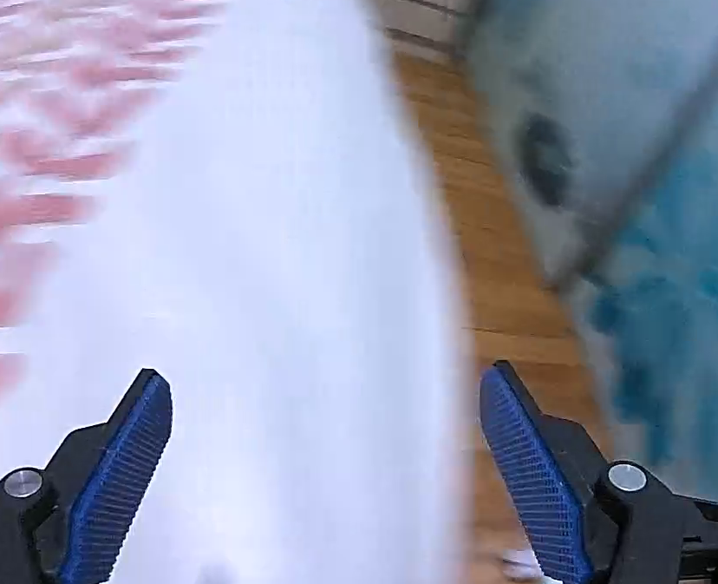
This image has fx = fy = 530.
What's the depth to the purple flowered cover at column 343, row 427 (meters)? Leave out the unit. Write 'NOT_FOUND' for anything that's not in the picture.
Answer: NOT_FOUND
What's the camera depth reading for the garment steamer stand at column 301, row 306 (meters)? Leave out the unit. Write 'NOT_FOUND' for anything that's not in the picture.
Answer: NOT_FOUND
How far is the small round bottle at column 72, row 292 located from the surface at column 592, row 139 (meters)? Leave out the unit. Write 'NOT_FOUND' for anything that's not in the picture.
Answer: NOT_FOUND
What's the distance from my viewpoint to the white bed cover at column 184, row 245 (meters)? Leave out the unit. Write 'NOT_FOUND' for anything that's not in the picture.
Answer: 0.306
